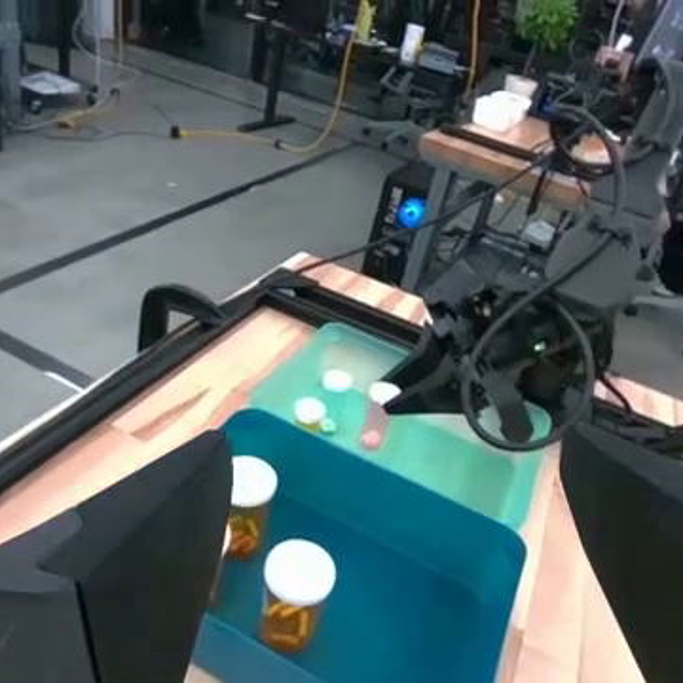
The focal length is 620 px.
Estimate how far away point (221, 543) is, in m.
0.099
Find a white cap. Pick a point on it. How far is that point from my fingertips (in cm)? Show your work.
Where the fingertips would meet: pixel (395, 455), depth: about 11.0 cm
White cap: pixel (300, 568), depth: about 39.9 cm
Forward = object depth - fingertip depth = 39.9 - 11.0 = 28.9 cm
Right of the fingertips: about -3.5 cm
Down from the fingertips: about 12.4 cm
Straight-line distance = sqrt(forward^2 + right^2 + down^2) = sqrt(28.9^2 + (-3.5)^2 + 12.4^2) = 31.6 cm
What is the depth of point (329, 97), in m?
5.237
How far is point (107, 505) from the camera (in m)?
0.075
